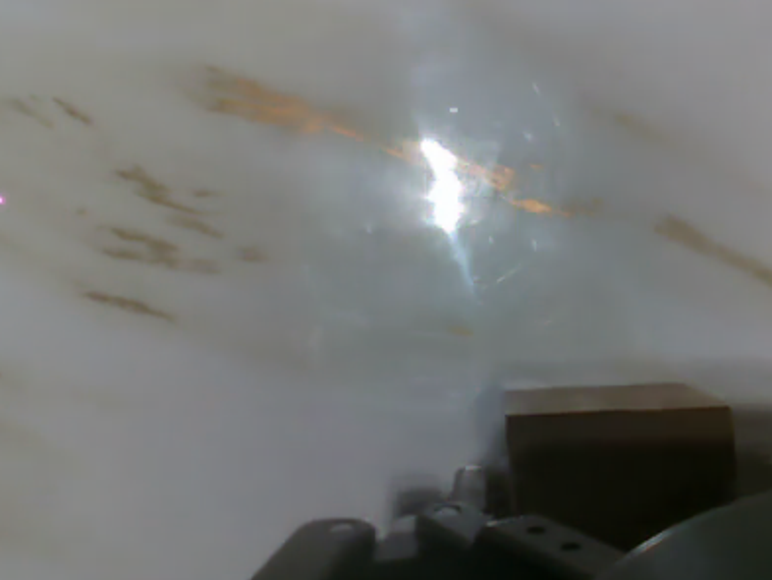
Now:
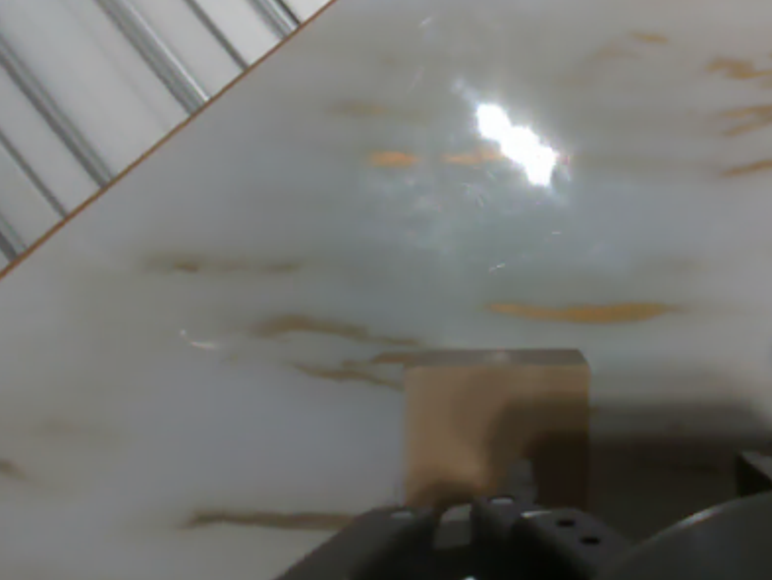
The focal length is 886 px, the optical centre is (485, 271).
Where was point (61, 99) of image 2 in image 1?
out of view
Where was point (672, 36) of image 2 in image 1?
[98, 121]
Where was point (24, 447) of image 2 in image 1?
out of view
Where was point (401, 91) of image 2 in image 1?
out of view
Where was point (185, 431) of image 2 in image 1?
out of view
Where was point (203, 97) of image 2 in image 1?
out of view
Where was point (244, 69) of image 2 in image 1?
out of view
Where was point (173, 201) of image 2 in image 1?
out of view
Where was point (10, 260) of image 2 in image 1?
out of view
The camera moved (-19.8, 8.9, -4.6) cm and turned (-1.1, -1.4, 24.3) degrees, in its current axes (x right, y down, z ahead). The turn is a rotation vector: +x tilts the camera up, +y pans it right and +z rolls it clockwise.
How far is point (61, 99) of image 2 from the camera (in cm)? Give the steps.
In image 1: out of view, so can't triangulate
Estimated depth ≈ 34.5 cm
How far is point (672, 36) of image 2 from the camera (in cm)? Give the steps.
In image 1: (98, 121)
Lens distortion: small
Corrected for the turn = (98, 121) rotated by (1.1, 1.4, -24.3) degrees = (92, 272)
Parallax in x = 92 - 672 = -580 px
Pixels from centre = 92 - 485 = -393 px
Depth = (focal length * move right - pixels from centre * move ahead) / parallax = (886 * (-19.8) - (-393) * (-4.6)) / (-580) = (-17542.8 - 1807.8) / (-580) = -19350.6 / (-580) = 33.4 cm
